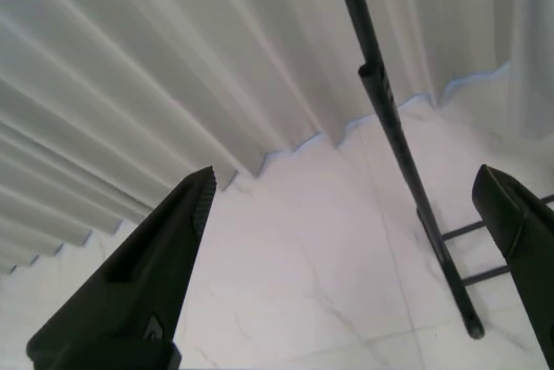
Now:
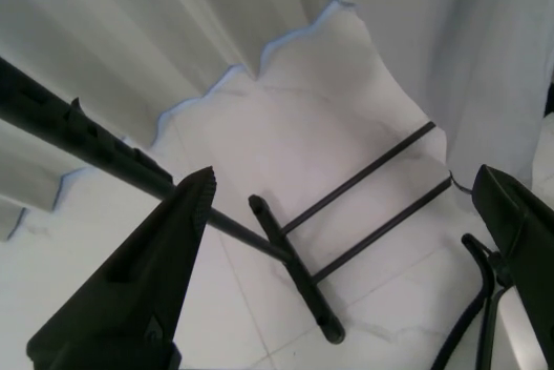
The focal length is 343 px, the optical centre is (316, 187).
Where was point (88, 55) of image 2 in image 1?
[321, 72]
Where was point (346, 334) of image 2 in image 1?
[485, 334]
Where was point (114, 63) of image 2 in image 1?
[335, 79]
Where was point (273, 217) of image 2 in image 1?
[435, 224]
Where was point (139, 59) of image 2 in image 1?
[352, 79]
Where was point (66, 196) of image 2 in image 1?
[266, 169]
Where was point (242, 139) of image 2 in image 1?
[416, 155]
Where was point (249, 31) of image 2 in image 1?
[442, 68]
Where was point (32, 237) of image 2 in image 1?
[238, 193]
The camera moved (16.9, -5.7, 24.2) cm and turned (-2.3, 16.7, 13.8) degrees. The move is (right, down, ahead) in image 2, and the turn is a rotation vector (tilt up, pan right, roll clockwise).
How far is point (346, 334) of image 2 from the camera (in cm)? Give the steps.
Same point in image 1: (485, 334)
Lens distortion: small
With the camera's turn undone = (485, 334) rotated by (2.3, -16.7, -13.8) degrees = (397, 276)
Shift in y = 276 - 334 = -58 px
Pixels from centre = 276 - 187 = 89 px
Depth = (focal length * move down - pixels from centre * move ahead) / shift = (343 * (-5.7) - 89 * 24.2) / (-58) = (-1955.1 - 2153.8) / (-58) = -4108.9 / (-58) = 70.8 cm
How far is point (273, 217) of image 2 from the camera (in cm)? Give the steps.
Same point in image 1: (435, 224)
Lens distortion: small
With the camera's turn undone = (435, 224) rotated by (2.3, -16.7, -13.8) degrees = (335, 192)
Shift in x = 335 - 273 = 62 px
Pixels from centre = 335 - 316 = 19 px
Depth = (focal length * move right - pixels from centre * move ahead) / shift = (343 * 16.9 - 19 * 24.2) / 62 = (5796.7 - 459.8) / 62 = 5336.9 / 62 = 86.1 cm
